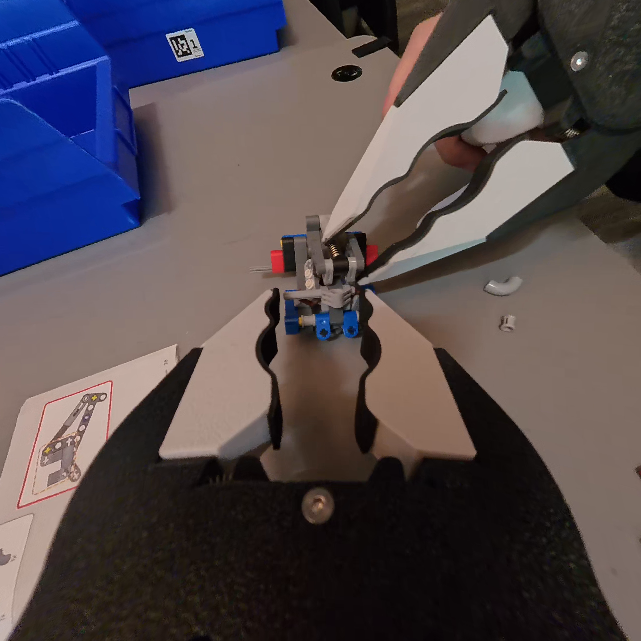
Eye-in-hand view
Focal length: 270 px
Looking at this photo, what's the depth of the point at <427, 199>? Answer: Around 21.4cm.
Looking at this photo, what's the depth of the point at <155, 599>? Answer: Around 4.0cm.
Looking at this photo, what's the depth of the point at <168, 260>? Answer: Around 21.8cm.
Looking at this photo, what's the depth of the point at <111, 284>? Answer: Around 21.3cm.
